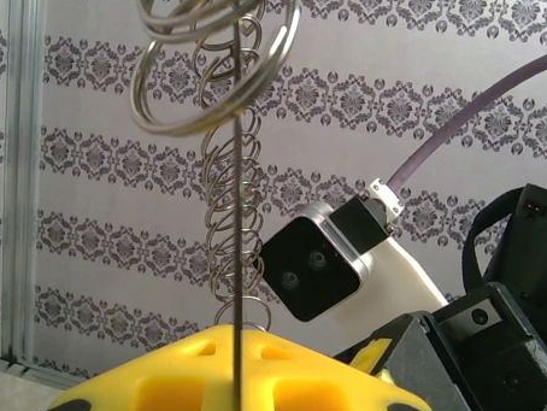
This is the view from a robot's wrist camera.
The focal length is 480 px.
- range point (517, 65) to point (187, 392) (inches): 24.8
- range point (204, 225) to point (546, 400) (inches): 22.4
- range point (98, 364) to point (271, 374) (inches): 31.9
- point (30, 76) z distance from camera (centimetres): 66.3
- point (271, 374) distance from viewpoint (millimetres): 74
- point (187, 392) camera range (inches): 2.9
